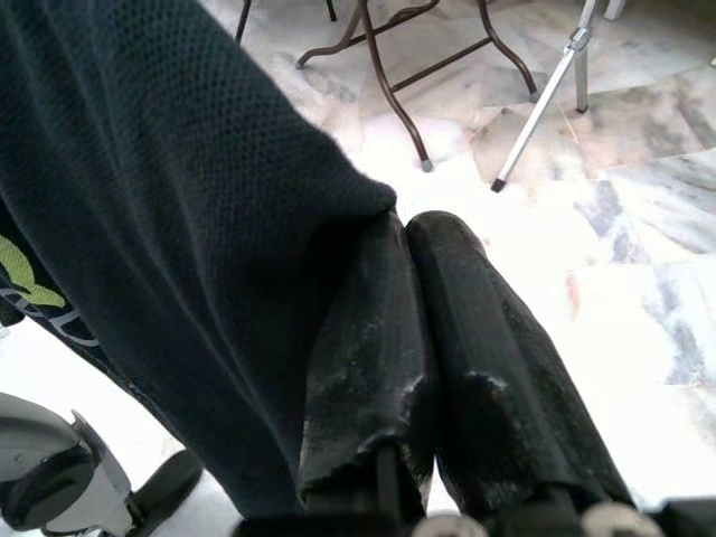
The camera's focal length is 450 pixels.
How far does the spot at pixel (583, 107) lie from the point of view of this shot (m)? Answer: approx. 1.265 m
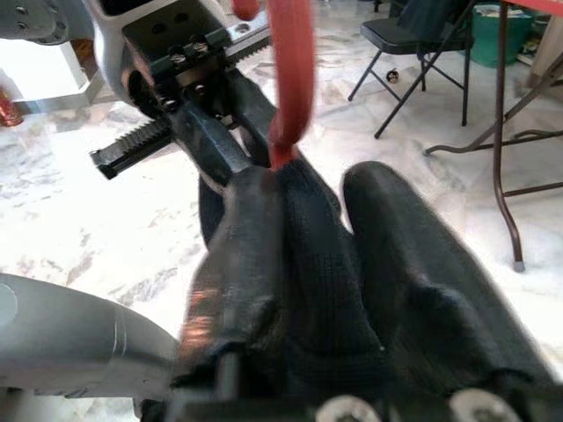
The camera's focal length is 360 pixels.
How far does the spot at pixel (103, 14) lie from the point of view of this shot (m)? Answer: approx. 0.138 m
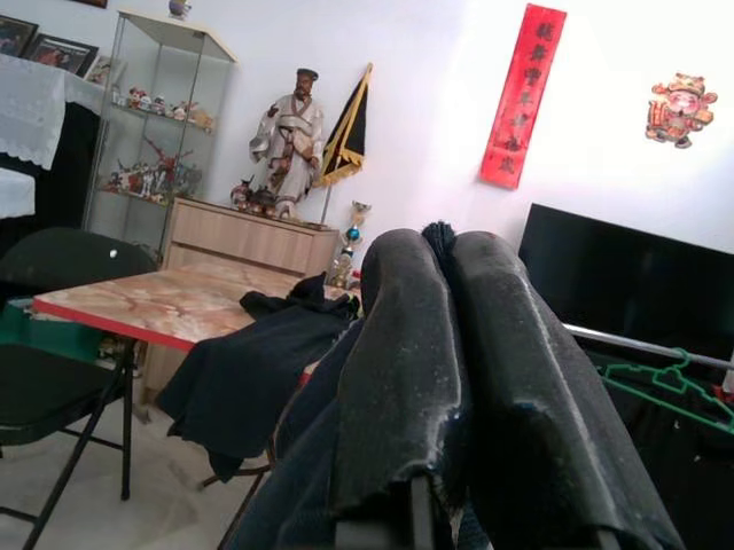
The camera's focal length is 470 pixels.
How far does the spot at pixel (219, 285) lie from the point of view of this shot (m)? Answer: approx. 1.242 m
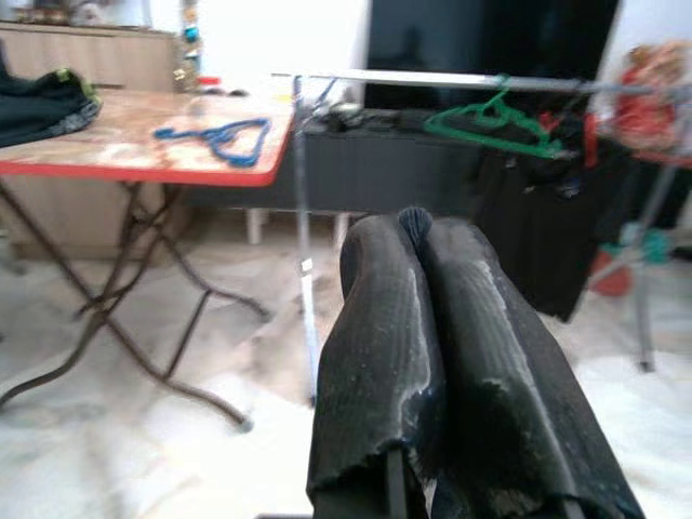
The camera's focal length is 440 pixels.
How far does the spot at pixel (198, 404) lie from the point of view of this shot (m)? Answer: approx. 1.097 m
